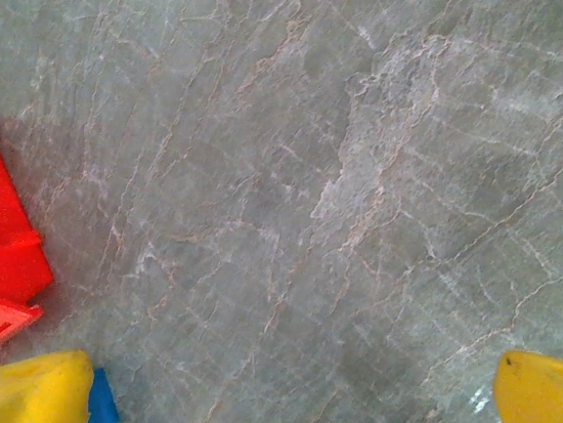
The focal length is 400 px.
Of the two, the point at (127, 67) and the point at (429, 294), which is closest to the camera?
point at (429, 294)
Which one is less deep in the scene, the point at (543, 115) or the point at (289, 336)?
point at (543, 115)
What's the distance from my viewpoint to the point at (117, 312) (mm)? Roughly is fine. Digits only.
266
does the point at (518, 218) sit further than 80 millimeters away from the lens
yes
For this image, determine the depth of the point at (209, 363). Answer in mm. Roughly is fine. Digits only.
233
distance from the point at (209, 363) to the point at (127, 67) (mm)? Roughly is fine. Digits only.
184
